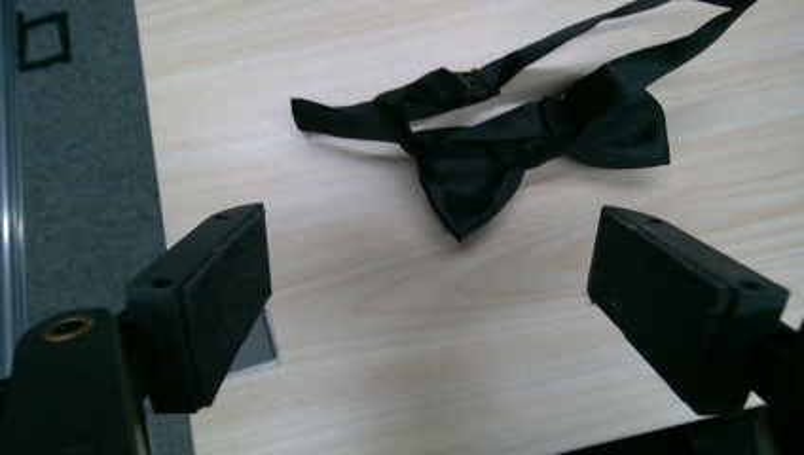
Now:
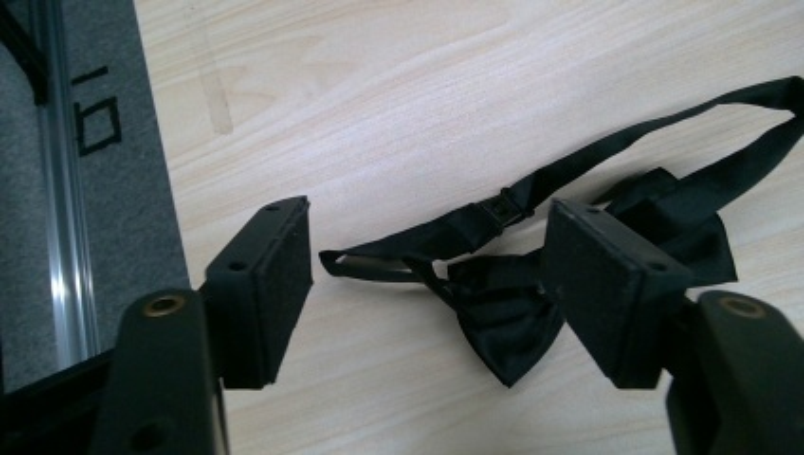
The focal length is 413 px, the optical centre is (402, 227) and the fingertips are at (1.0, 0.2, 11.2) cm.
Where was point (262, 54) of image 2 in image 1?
out of view
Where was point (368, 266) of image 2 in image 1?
[338, 122]
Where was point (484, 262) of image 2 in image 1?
[451, 128]
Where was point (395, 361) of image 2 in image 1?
[353, 219]
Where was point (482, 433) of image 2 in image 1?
[430, 289]
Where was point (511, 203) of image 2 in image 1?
[480, 80]
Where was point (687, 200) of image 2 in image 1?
[636, 66]
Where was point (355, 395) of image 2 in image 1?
[310, 248]
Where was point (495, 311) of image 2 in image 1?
[456, 167]
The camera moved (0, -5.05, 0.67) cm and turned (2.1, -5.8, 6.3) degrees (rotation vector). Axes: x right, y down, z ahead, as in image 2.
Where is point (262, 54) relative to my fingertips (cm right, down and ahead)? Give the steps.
In image 1: out of view, so can't triangulate
Estimated depth ≈ 20.2 cm
Right of the camera = (x − centre x) × depth / focal length = (262 − 402) × 20.2 / 413 = -6.8 cm
Down from the camera = (y − centre y) × depth / focal length = (54 − 227) × 20.2 / 413 = -8.5 cm
Offset = (right, down, depth) − fingertips = (-6.8, -8.5, 20.2) − (1.0, 0.2, 11.2) = (-7.8, -8.7, 9.0) cm
Would closing now pinch that exact spot? no
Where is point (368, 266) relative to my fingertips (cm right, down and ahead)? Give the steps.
In image 1: (338, 122)
Lens distortion: small
With the camera's turn undone = (338, 122) rotated by (-2.1, 5.8, -6.3) degrees = (371, 144)
Shift in y = 144 − 266 = -122 px
Pixels from centre = 144 − 227 = -83 px
Depth = (focal length × move down − pixels from centre × move ahead) / shift = (413 × (-5.05) − (-83) × 0.67) / (-122) = (-2085.65 − (-55.61)) / (-122) = -2030.04 / (-122) = 16.6 cm
Right of the camera = (x − centre x) × depth / focal length = (368 − 402) × 16.6 / 413 = -1.4 cm
Down from the camera = (y − centre y) × depth / focal length = (266 − 227) × 16.6 / 413 = 1.6 cm
Offset = (right, down, depth) − fingertips = (-1.4, 1.6, 16.6) − (1.0, 0.2, 11.2) = (-2.4, 1.4, 5.4) cm
Would closing now pinch that exact spot? no
